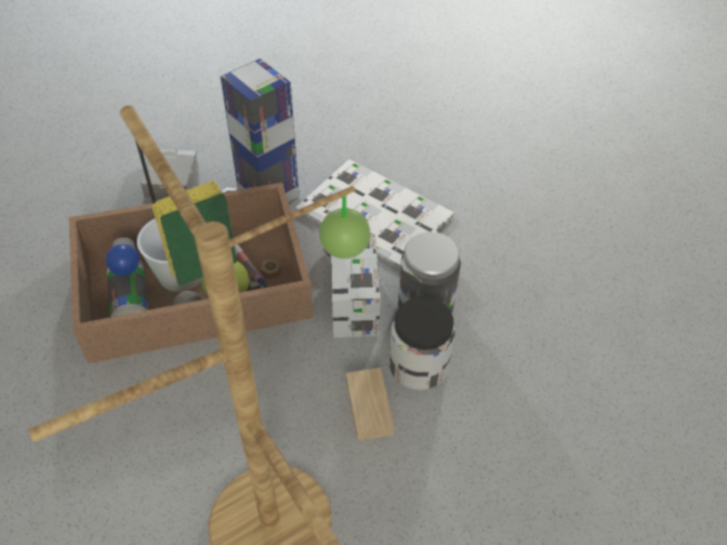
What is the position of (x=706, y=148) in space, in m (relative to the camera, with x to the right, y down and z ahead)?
(0.604, -0.218, 1.336)

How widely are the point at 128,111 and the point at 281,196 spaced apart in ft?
1.784

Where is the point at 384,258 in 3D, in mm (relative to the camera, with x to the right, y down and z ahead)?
(32, -20, 1162)

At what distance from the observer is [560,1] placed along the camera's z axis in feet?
5.354

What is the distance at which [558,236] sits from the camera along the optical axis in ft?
3.929

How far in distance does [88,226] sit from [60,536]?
1.404ft

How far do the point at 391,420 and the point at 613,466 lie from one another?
28.3 centimetres

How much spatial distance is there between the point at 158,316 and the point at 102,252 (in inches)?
8.50

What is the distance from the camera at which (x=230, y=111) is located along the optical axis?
1114mm

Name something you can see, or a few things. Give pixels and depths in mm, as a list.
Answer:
- box (356, 294): 1012 mm
- jar (430, 269): 995 mm
- ball (122, 260): 1040 mm

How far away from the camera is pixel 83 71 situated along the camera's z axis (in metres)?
1.443

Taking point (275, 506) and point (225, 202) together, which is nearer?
point (225, 202)

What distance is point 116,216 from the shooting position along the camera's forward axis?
111.7 centimetres

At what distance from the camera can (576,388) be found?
1.021 meters

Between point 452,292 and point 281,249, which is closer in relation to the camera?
point 452,292

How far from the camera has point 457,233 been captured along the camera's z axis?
119.9 cm

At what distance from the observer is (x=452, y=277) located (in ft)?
3.319

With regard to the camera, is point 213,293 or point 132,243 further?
point 132,243
